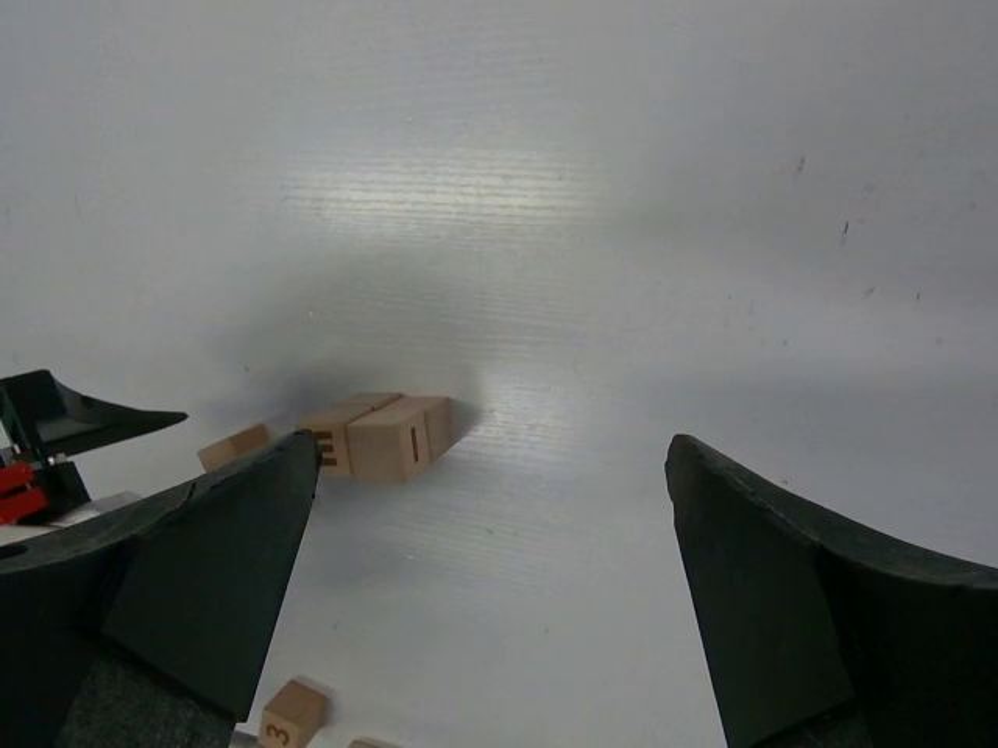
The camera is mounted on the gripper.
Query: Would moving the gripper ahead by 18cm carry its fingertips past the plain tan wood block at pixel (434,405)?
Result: yes
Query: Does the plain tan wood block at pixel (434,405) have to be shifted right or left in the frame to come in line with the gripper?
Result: right
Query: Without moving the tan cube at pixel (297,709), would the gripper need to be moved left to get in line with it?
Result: yes
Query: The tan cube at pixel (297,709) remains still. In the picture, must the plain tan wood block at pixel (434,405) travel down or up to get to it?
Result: down
